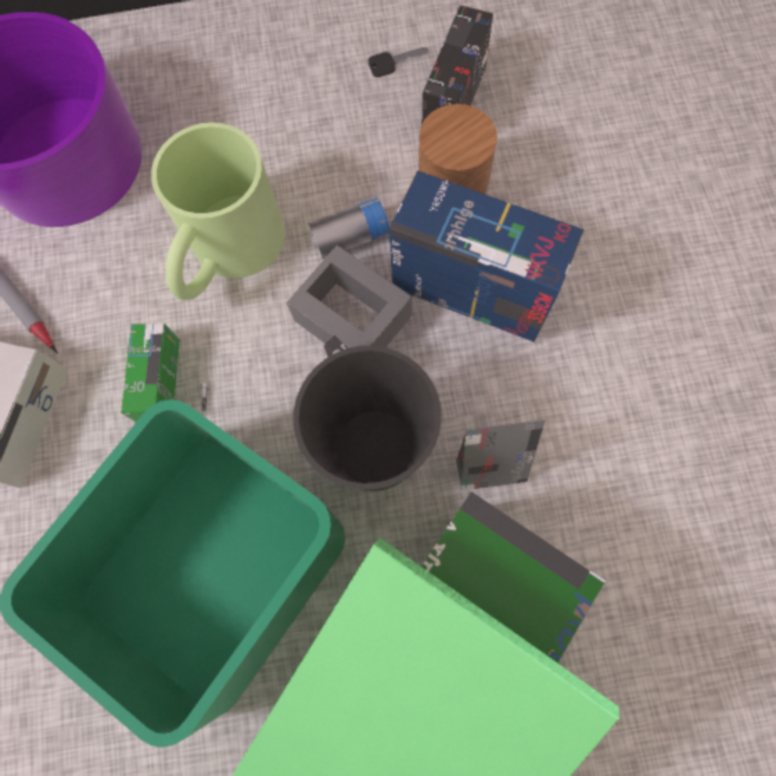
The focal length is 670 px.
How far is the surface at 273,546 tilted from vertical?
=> About 90 degrees.
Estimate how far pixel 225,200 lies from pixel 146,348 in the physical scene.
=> About 12.8 centimetres.
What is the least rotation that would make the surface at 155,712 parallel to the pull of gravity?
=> About 0 degrees.
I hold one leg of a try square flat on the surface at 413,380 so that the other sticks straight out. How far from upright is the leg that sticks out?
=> About 82 degrees.
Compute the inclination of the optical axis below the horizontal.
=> About 73 degrees.
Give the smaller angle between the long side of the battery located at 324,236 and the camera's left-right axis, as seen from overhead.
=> About 22 degrees.
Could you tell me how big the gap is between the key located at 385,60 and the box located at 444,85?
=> About 2.1 centimetres.
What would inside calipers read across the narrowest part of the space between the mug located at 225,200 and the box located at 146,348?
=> About 1.8 centimetres.
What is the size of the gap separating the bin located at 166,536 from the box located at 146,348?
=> About 1.9 centimetres.
